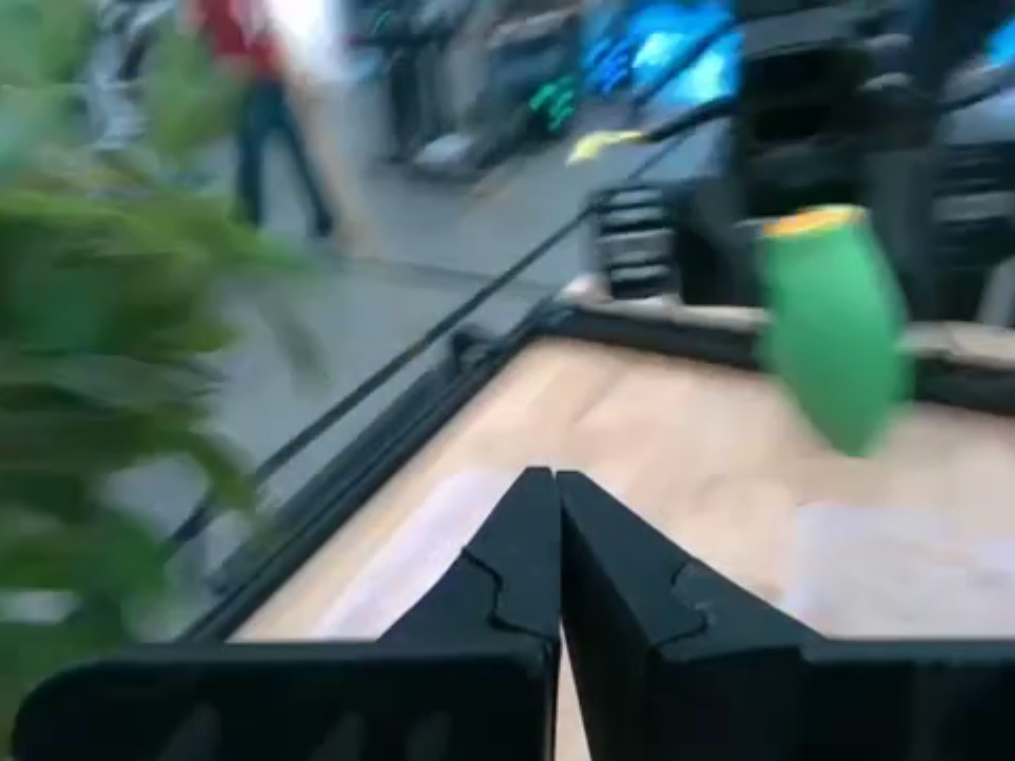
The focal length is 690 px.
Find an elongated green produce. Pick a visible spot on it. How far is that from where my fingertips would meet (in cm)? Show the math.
Where the fingertips would meet: pixel (561, 506), depth ≈ 11.0 cm
Elongated green produce: pixel (838, 362), depth ≈ 24.1 cm
Ahead = object depth - fingertip depth = 24.1 - 11.0 = 13.1 cm
Right of the fingertips ≈ 11.0 cm
Down from the fingertips ≈ -2.8 cm
Distance = sqrt(ahead^2 + right^2 + down^2) = sqrt(13.1^2 + 11.0^2 + (-2.8)^2) = 17.3 cm
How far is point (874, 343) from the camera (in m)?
0.238
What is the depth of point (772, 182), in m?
0.314
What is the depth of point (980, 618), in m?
0.465
